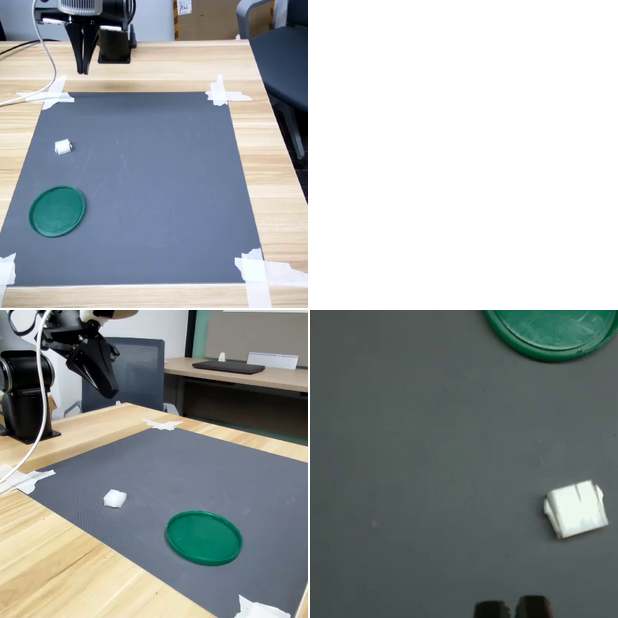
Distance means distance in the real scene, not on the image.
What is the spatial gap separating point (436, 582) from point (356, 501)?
0.188 ft

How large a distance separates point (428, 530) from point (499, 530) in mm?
37

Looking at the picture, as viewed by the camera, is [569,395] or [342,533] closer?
[342,533]

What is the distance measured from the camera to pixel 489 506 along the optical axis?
0.804 ft

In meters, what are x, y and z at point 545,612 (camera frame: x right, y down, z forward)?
(0.018, 0.032, 0.100)

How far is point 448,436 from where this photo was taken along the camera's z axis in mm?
252

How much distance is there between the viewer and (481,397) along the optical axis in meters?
0.26

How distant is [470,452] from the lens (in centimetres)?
25.1

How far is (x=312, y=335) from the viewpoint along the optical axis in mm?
260

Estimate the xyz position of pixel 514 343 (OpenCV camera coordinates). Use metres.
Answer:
(0.029, -0.068, 0.263)

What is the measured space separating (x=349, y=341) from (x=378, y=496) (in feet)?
0.29

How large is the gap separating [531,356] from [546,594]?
13.1 cm

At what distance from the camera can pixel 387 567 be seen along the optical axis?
23.4cm

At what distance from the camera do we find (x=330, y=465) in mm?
243

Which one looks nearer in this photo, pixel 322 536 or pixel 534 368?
pixel 322 536

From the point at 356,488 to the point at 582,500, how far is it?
0.379ft

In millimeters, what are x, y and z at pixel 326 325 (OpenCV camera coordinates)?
(-75, -76, 262)

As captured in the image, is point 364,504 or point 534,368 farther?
point 534,368

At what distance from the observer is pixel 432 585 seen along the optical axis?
9.20 inches

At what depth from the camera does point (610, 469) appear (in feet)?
0.84

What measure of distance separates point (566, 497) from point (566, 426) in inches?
1.75
